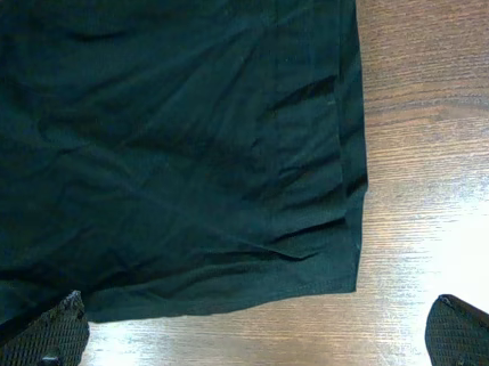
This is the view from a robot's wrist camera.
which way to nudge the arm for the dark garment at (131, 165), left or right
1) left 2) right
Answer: 1
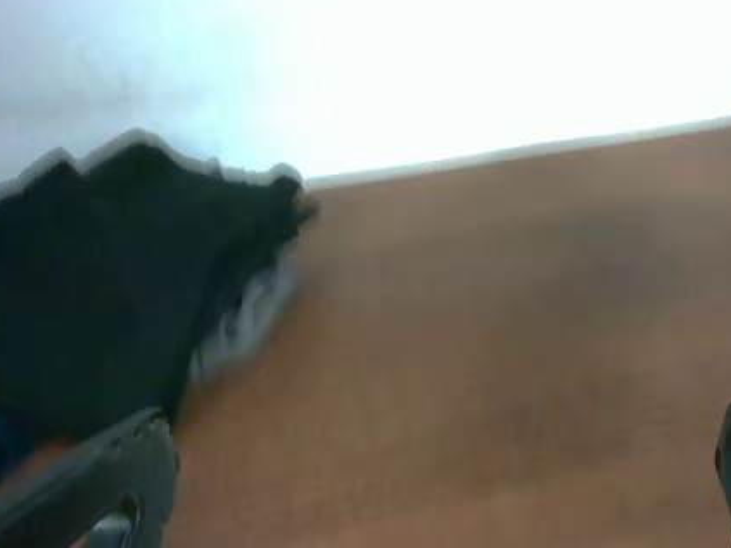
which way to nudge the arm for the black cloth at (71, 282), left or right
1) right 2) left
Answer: 2
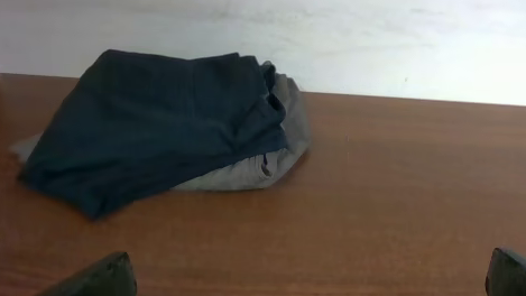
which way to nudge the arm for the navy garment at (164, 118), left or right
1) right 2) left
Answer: 2
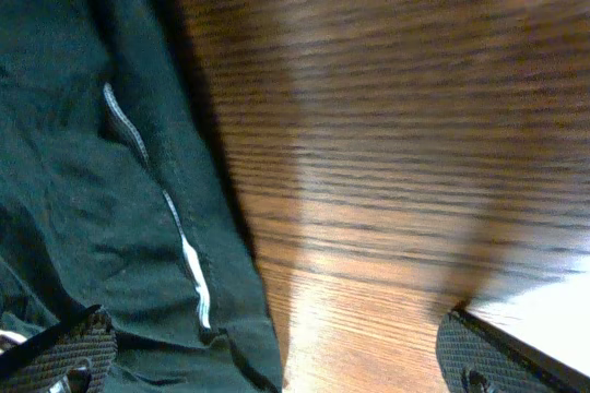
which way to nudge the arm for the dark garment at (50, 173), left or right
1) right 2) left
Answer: 2
